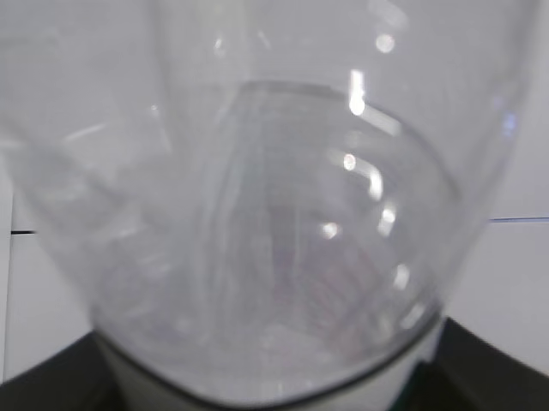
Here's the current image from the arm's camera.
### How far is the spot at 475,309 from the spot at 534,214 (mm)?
Approximately 78mm.

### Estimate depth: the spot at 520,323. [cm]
Somewhere near 24.8cm.

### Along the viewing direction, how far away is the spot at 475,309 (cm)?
It's roughly 25.3cm from the lens.

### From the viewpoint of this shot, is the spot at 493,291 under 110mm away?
No.

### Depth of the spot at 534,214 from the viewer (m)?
It's 0.276m away.

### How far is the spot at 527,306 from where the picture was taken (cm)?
25.2cm, roughly.

